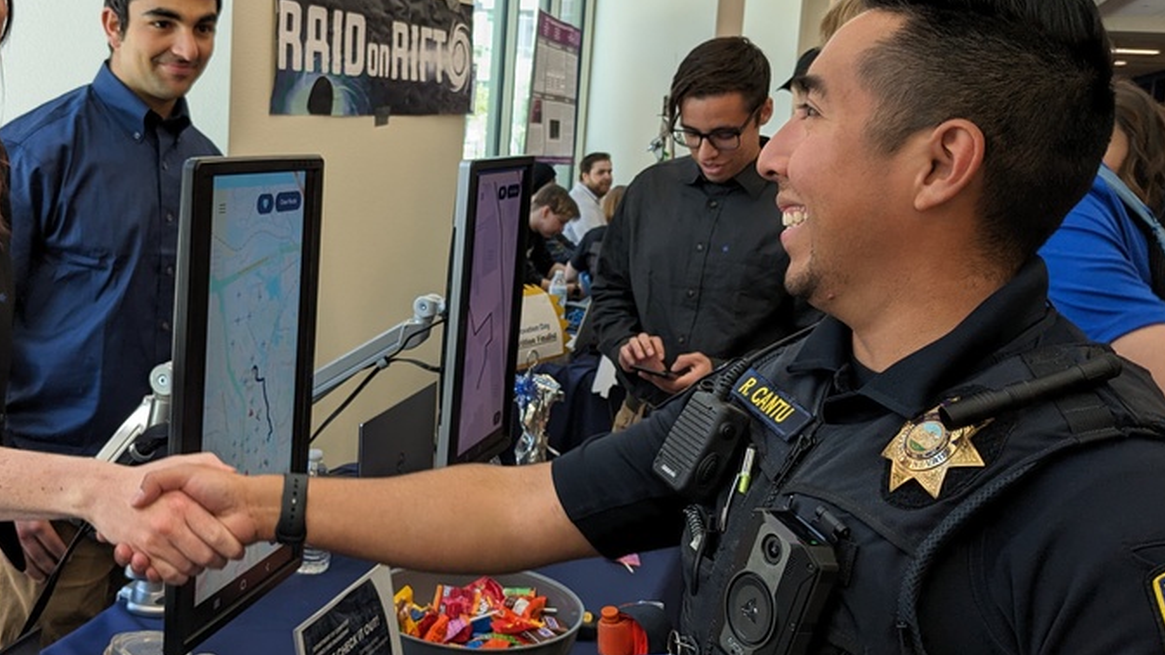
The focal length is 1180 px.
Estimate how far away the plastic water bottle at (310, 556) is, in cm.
181.5
